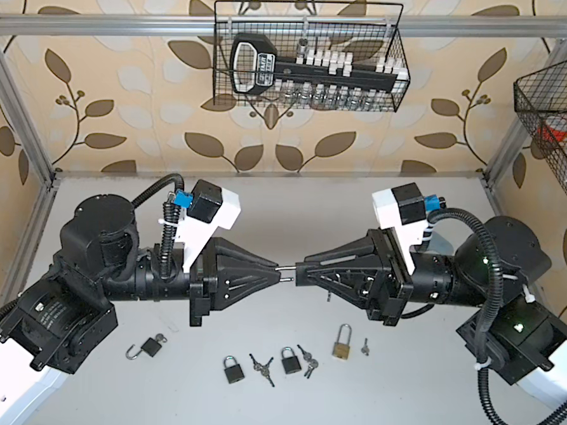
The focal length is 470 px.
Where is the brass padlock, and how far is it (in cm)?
(340, 350), 91.9 cm
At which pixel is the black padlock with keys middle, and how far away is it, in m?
(289, 363), 0.907 m
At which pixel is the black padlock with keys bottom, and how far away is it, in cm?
(234, 373), 89.3 cm
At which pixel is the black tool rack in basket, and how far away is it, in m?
(257, 65), 0.861 m
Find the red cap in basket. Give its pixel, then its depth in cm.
(554, 129), 89.2 cm
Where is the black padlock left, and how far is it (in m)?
(150, 347), 0.934 m
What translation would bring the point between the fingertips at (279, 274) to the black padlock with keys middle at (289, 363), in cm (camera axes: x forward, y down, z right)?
38.0, 21.5, 5.1
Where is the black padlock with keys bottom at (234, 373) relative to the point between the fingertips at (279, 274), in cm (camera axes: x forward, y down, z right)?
36.7, 22.9, -5.6
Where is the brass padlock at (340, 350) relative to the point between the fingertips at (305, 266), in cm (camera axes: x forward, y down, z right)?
39.6, 20.3, 12.3
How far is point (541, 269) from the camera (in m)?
0.439
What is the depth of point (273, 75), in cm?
87.5
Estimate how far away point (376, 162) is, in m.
1.243
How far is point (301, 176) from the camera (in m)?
1.261
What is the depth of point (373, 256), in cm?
49.8
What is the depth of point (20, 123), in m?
1.131
